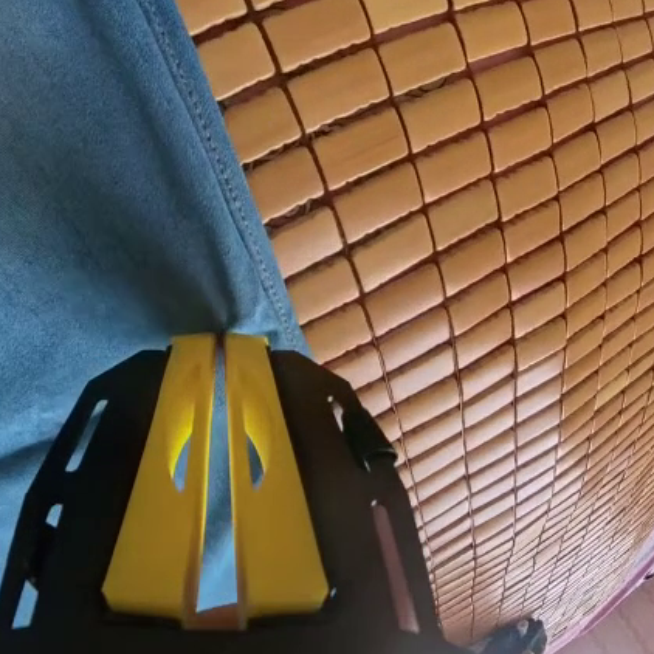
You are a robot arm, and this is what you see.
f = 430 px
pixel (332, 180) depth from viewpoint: 16 cm
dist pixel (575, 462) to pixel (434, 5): 35 cm
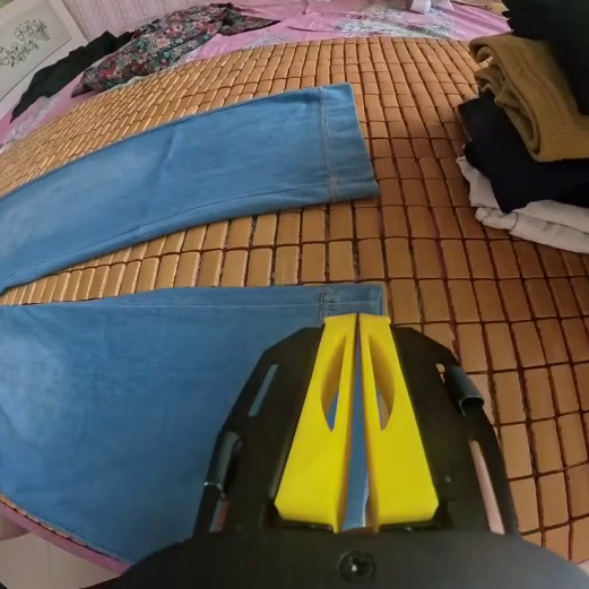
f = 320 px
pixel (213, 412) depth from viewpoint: 23 cm
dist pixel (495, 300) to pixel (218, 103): 49 cm
